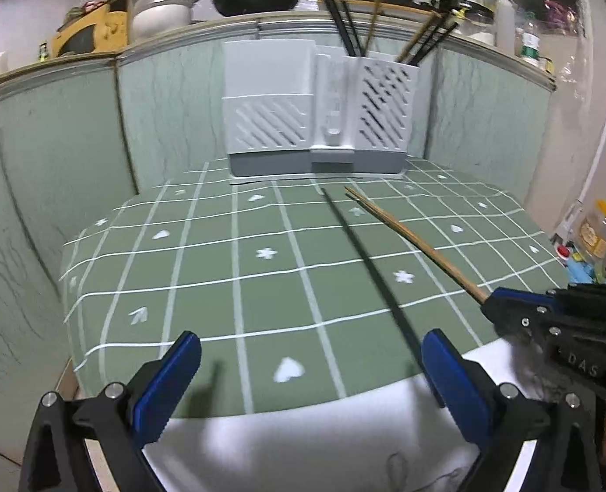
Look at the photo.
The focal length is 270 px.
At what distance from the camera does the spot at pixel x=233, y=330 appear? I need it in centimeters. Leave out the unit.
15.4

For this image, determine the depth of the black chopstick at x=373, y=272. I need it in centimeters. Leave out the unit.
19.5

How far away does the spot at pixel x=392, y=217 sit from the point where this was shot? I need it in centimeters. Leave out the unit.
26.0

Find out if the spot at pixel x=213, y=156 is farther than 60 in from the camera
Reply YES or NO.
NO

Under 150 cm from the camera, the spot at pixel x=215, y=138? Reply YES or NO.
YES

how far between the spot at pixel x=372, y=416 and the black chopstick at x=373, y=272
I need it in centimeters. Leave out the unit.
10.8

